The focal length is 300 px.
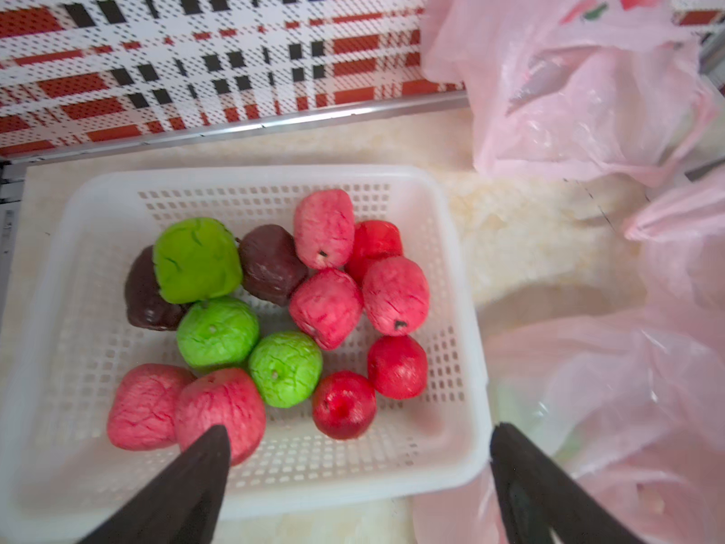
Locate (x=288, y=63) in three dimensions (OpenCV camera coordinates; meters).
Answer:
(-0.101, -0.266, 0.410)

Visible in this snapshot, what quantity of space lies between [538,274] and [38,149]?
0.693 meters

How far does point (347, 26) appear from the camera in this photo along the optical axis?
1.282 feet

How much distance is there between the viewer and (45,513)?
0.641 feet

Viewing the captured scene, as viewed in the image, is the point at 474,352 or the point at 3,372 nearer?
the point at 474,352

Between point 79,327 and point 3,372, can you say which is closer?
point 79,327

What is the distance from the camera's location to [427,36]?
416 mm

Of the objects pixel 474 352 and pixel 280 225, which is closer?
pixel 474 352

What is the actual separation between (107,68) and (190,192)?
21.3 cm

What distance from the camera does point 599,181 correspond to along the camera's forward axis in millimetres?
454

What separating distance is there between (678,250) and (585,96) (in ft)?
0.746

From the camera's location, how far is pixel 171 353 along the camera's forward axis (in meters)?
0.329

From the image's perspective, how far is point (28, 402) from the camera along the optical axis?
21.6 centimetres

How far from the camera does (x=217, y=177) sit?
29.2 cm

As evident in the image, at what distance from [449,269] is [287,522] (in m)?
0.272

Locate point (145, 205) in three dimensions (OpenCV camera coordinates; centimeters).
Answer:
(-21.7, -6.2, 29.9)

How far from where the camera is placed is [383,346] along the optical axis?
29.7 cm

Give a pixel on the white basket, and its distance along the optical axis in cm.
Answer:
(451, 461), 22.7 cm
